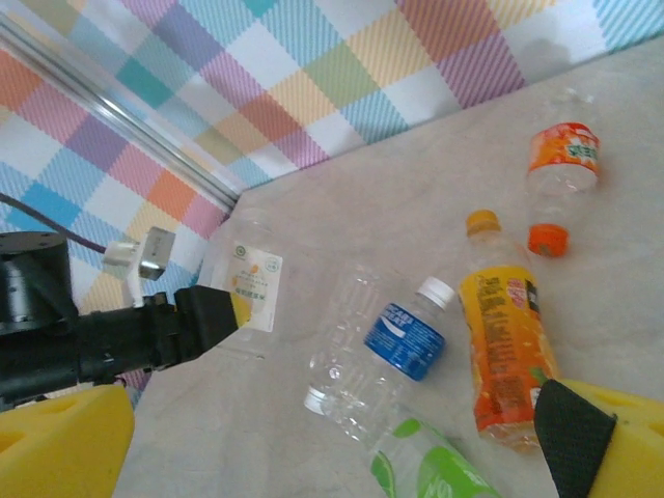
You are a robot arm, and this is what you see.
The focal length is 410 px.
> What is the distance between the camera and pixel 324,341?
49.2 centimetres.
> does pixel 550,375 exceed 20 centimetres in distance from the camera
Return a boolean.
True
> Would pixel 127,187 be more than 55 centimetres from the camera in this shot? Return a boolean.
True
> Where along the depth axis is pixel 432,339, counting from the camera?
35.4 centimetres.
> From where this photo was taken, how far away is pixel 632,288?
30.5 centimetres.
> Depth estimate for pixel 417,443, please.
29.4 centimetres.
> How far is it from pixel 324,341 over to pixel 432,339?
17.1 centimetres.
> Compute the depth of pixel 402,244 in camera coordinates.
50.1 centimetres.
